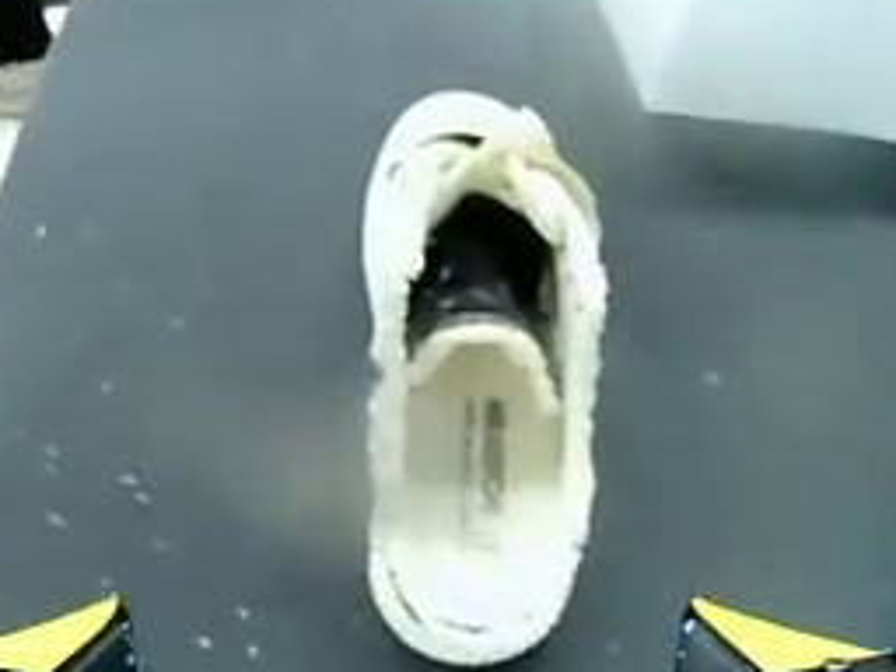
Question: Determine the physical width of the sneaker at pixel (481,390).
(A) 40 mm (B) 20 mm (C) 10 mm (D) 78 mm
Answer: D

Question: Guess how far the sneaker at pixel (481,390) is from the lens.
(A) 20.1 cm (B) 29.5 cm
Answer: B

